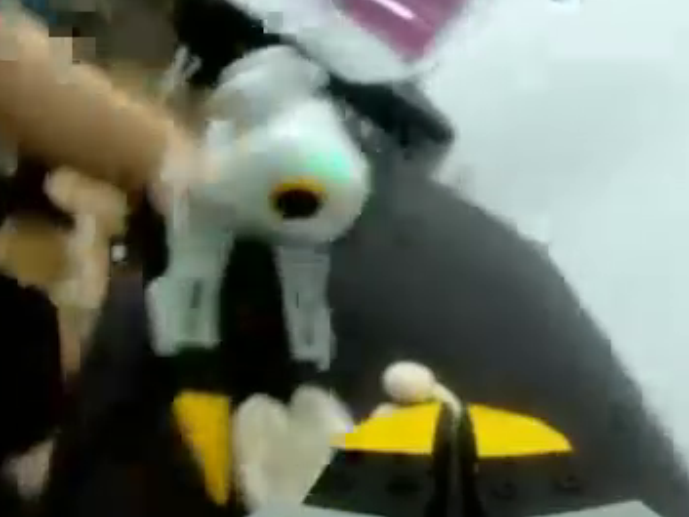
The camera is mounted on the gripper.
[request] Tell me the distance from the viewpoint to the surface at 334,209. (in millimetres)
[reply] 185 mm
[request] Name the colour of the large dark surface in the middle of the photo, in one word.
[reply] Grey
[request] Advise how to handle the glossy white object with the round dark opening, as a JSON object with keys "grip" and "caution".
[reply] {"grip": "gentle and steady", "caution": "avoid squeezing hard or scratching the glossy surface"}
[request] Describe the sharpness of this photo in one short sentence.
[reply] The photo is very blurry, with few fine details visible.
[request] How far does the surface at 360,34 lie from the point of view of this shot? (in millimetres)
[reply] 634 mm
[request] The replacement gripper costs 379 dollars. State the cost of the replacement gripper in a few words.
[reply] 379 dollars
